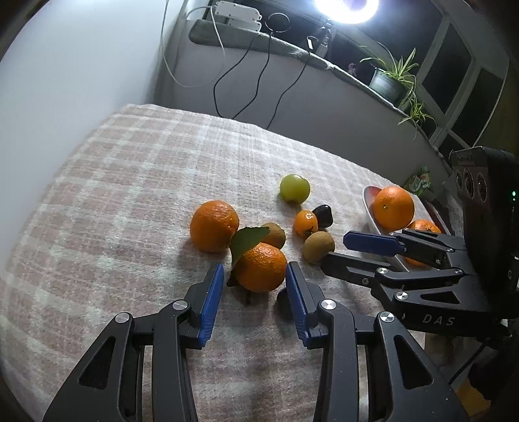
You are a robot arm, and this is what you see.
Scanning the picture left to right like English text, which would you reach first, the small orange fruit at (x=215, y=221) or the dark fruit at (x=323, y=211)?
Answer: the small orange fruit
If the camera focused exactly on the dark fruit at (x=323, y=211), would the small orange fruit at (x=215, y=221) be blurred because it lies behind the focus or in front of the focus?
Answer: in front of the focus
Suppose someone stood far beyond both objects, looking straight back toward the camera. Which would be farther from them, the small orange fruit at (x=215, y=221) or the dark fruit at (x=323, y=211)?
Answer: the small orange fruit
